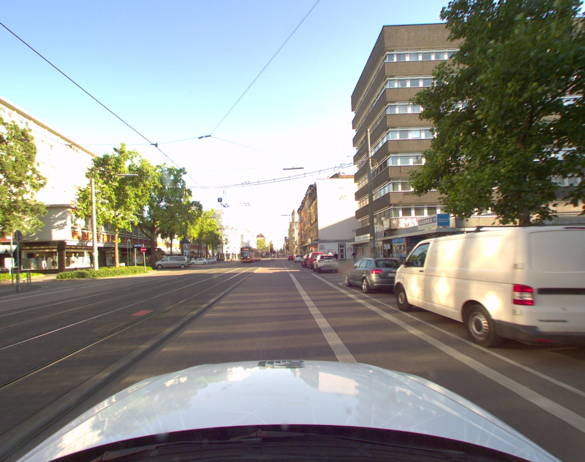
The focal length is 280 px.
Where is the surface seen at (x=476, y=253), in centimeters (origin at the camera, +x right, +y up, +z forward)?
(312, -40, 497)

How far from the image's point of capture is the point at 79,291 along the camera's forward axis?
14.0 metres

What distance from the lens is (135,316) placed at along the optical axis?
6.58 metres

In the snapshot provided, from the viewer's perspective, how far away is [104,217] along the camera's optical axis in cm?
3161

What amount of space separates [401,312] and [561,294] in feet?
12.0

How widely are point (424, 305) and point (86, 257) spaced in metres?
43.9

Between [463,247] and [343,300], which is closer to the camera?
[463,247]

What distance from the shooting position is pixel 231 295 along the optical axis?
10629mm

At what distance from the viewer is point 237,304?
8547 millimetres

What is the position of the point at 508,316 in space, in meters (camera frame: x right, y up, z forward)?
(3.12, -1.23, 4.18)

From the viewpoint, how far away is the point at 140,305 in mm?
8326

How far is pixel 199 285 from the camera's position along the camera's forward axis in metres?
14.3

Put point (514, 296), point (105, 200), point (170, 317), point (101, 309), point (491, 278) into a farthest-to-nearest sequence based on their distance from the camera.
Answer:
point (105, 200)
point (101, 309)
point (170, 317)
point (491, 278)
point (514, 296)

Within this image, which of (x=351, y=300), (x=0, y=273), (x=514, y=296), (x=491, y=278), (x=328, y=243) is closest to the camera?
(x=514, y=296)

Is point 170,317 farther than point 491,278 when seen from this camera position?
Yes

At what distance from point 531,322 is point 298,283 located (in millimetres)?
11625

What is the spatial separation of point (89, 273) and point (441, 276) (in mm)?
31000

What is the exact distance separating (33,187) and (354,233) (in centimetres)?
4749

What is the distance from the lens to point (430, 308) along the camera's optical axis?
246 inches

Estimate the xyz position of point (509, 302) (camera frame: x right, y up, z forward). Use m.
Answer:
(3.11, -1.02, 4.17)

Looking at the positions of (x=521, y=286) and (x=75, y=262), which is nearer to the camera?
(x=521, y=286)

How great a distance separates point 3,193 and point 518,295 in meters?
39.2

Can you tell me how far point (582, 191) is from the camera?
9230 millimetres
